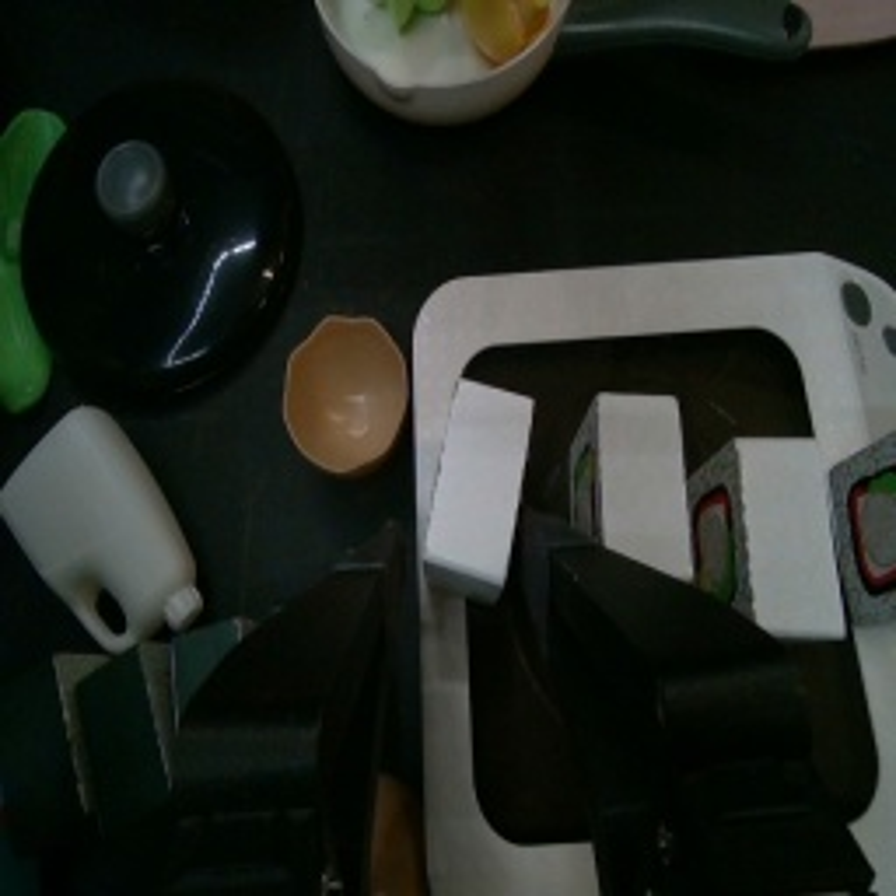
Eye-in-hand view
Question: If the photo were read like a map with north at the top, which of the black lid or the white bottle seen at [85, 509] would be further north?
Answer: The black lid.

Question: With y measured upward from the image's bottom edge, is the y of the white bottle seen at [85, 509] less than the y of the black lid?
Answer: Yes.

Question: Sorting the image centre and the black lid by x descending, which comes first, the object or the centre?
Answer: The centre.

